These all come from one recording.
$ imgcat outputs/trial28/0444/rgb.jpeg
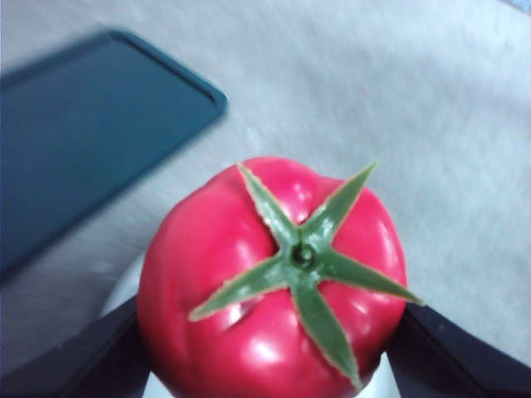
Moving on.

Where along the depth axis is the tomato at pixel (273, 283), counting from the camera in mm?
90 millimeters
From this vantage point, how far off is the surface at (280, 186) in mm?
106 millimeters
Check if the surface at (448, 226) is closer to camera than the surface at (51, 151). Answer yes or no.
no
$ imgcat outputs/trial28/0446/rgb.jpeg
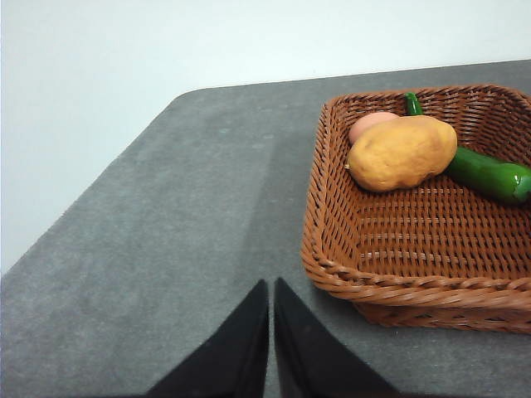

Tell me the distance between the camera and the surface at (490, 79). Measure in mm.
585 millimeters
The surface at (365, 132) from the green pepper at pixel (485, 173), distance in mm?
103 millimeters
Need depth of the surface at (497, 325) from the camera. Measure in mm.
219 millimeters
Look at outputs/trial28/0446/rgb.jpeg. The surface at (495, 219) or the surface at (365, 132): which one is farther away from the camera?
the surface at (365, 132)
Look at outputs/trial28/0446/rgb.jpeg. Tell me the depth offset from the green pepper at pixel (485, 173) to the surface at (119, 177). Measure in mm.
154 millimeters
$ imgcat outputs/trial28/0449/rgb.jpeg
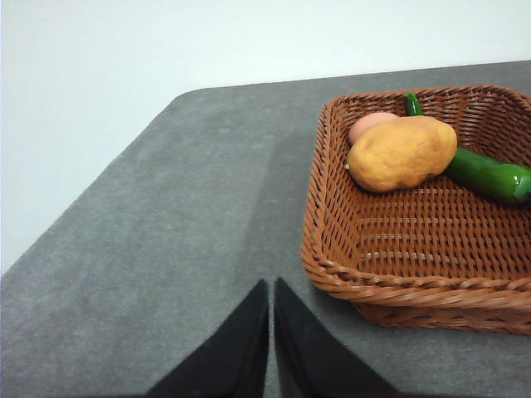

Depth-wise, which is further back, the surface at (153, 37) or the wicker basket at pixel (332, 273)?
the surface at (153, 37)
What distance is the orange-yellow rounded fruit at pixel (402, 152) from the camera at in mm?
311 millimeters
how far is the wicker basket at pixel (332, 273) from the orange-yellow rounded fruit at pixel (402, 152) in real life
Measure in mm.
153 millimeters
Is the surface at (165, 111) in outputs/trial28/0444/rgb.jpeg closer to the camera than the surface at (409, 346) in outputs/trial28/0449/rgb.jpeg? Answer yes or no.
no
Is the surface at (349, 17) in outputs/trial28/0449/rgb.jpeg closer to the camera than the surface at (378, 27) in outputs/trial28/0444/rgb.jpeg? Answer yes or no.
no
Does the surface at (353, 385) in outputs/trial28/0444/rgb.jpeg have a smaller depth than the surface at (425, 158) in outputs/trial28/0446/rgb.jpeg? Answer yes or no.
yes
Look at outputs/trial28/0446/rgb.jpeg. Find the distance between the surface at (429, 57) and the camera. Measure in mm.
664 millimeters
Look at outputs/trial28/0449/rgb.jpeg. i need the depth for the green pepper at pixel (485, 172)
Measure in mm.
307 millimeters
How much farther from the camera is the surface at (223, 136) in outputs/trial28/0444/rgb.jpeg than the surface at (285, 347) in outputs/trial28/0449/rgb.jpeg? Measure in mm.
248 millimeters
